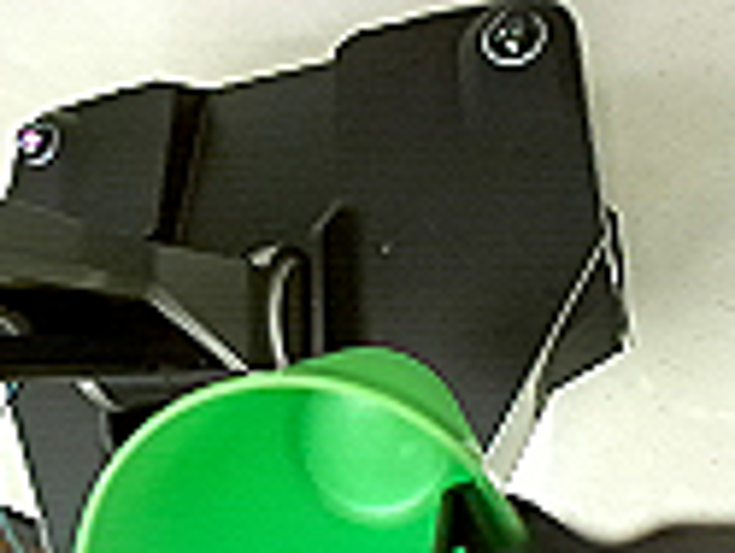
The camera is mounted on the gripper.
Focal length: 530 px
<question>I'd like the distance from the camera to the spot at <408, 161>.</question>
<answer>About 46.2 centimetres from the camera.</answer>
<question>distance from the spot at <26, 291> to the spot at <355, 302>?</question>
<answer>Roughly 22.9 centimetres.</answer>
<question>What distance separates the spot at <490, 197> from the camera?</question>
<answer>I'd say 42.9 centimetres.</answer>
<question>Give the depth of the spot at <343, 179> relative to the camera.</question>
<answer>Roughly 47.8 centimetres from the viewpoint.</answer>
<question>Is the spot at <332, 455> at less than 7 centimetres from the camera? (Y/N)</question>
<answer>N</answer>
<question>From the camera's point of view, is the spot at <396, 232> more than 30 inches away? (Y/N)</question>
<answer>N</answer>
